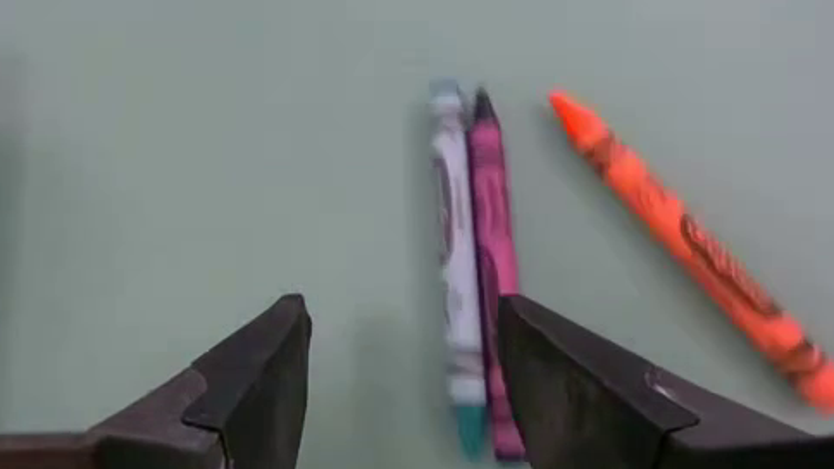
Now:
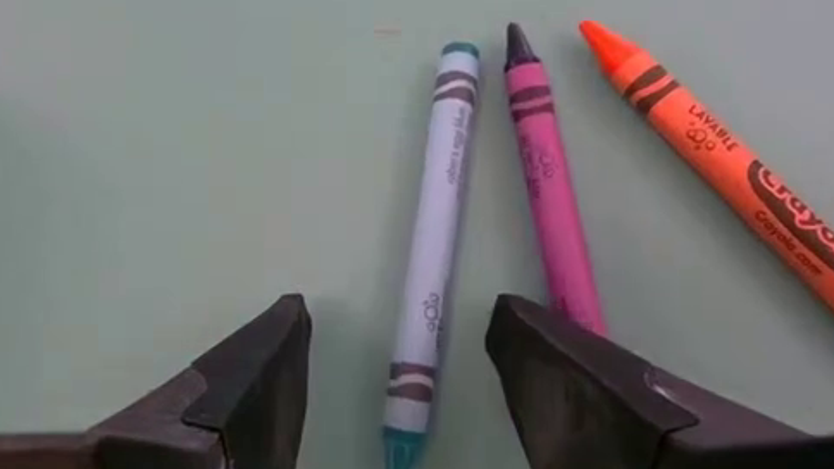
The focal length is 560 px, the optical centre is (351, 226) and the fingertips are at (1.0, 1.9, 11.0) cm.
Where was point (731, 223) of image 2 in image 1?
[664, 264]
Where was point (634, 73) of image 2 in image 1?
[594, 139]
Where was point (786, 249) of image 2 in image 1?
[709, 287]
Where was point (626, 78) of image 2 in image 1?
[586, 143]
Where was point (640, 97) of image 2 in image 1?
[598, 160]
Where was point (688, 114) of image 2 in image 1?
[637, 177]
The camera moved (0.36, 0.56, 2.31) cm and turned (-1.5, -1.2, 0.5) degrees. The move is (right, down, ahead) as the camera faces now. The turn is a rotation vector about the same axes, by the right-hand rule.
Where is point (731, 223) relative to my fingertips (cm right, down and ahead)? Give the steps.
Same point in image 1: (664, 264)
Lens distortion: small
With the camera's turn undone = (664, 264) rotated by (1.5, 1.2, -0.5) degrees = (679, 247)
Shift in x = 679 − 731 = -52 px
Pixels from centre = 679 − 351 = 328 px
Depth = (focal length × move right − pixels from centre × move ahead) / shift = (560 × 0.36 − 328 × 2.31) / (-52) = (201.6 − 757.68) / (-52) = -556.08 / (-52) = 10.7 cm
Right of the camera = (x − centre x) × depth / focal length = (731 − 351) × 10.7 / 560 = 7.3 cm
Down from the camera = (y − centre y) × depth / focal length = (223 − 226) × 10.7 / 560 = -0.1 cm
Offset = (right, down, depth) − fingertips = (7.3, -0.1, 10.7) − (1.0, 1.9, 11.0) = (6.3, -2.0, -0.3) cm
Between the fingers? no
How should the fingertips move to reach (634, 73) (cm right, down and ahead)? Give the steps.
Same point in image 1: (594, 139)
Lens distortion: small
With the camera's turn undone = (594, 139) rotated by (1.5, 1.2, -0.5) degrees = (608, 121)
Shift in y = 121 − 73 = 48 px
Pixels from centre = 121 − 226 = -105 px
Depth = (focal length × move down − pixels from centre × move ahead) / shift = (560 × 0.56 − (-105) × 2.31) / 48 = (313.6 − (-242.55)) / 48 = 556.15 / 48 = 11.6 cm
Right of the camera = (x − centre x) × depth / focal length = (634 − 351) × 11.6 / 560 = 5.9 cm
Down from the camera = (y − centre y) × depth / focal length = (73 − 226) × 11.6 / 560 = -3.2 cm
Offset = (right, down, depth) − fingertips = (5.9, -3.2, 11.6) − (1.0, 1.9, 11.0) = (4.9, -5.1, 0.6) cm
Between the fingers? no
